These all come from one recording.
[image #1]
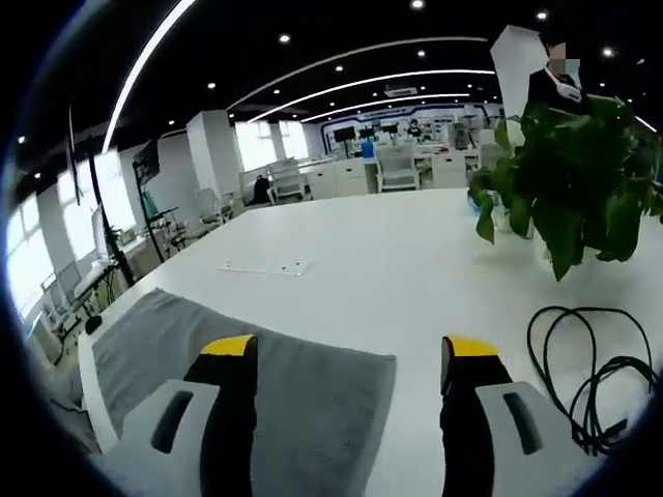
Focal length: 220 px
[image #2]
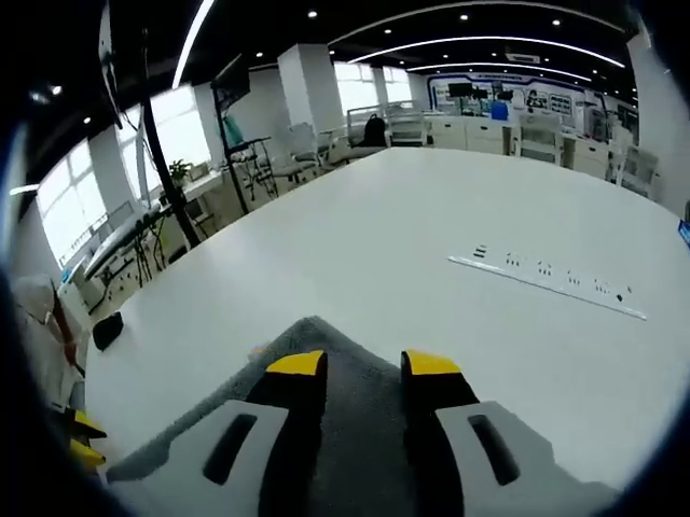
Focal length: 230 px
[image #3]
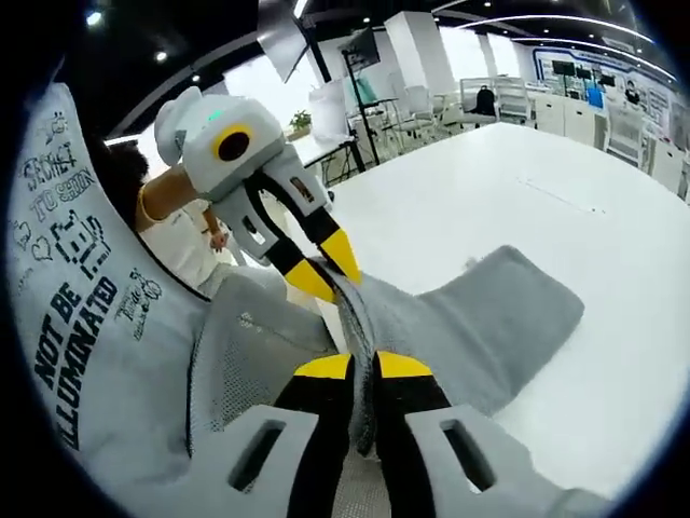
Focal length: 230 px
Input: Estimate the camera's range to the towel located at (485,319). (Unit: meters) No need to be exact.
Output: 0.25 m
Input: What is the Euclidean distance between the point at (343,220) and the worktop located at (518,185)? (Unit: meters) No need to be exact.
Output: 0.47 m
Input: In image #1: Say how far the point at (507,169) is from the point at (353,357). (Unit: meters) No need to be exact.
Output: 0.35 m
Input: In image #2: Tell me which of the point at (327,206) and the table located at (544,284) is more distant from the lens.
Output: the point at (327,206)
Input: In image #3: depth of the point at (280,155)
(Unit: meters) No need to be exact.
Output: 0.17 m
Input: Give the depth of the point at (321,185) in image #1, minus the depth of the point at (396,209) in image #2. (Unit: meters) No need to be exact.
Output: 2.44 m
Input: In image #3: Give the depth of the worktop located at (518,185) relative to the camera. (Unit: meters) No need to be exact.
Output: 0.45 m
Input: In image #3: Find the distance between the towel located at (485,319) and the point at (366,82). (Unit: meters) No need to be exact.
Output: 2.00 m
